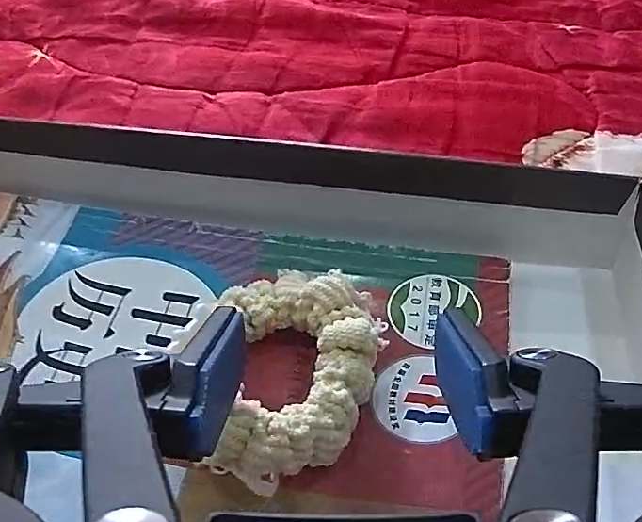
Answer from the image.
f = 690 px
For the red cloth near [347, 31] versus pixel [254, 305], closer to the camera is pixel [254, 305].
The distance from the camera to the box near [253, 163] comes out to 235 mm.
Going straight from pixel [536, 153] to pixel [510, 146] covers 12 mm.
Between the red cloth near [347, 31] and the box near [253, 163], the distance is 159 mm.
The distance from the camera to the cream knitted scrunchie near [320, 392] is 180 mm.
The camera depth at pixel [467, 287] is 224 mm.
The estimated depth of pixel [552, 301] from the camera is 220 mm.
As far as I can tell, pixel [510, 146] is 294 mm from the camera.
